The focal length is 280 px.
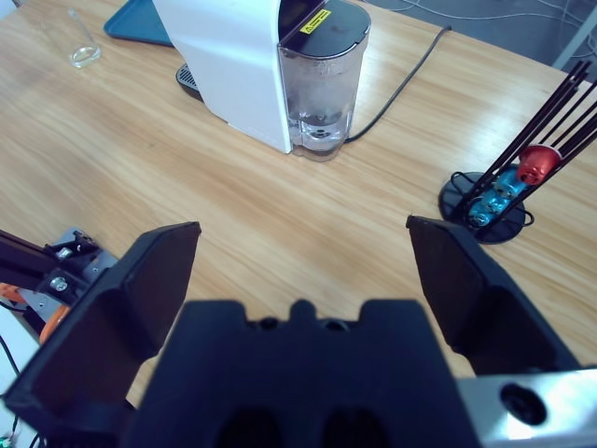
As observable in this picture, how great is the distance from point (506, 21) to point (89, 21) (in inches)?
89.45

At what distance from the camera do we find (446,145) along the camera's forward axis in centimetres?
43.0

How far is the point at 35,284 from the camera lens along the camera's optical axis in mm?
315

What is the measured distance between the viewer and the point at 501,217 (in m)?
0.336

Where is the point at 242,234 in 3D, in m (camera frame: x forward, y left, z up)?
(0.386, 0.088, 0.003)

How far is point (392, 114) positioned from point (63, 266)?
0.518 meters

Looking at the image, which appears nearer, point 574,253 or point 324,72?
point 324,72

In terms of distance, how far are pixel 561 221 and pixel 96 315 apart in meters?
0.504

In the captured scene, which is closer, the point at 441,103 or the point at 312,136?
the point at 312,136

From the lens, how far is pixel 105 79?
530 mm

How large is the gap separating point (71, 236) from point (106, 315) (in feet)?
1.383

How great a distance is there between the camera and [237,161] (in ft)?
1.432

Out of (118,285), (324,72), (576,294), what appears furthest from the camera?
(576,294)

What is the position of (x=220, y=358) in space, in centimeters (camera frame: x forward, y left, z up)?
(4.9, 1.5, -2.2)

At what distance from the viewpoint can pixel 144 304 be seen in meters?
0.080

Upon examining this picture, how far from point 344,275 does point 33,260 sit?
0.362m

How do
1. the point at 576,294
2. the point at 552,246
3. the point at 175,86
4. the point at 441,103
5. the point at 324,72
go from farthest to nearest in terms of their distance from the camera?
the point at 175,86 → the point at 441,103 → the point at 552,246 → the point at 576,294 → the point at 324,72

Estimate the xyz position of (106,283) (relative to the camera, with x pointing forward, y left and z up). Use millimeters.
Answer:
(71, 51, -12)

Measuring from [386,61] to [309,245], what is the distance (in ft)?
1.284

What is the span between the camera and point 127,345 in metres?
0.078

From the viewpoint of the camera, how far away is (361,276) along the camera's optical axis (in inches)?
13.95

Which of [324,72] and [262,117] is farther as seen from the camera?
[262,117]

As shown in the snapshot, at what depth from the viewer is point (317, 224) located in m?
0.387
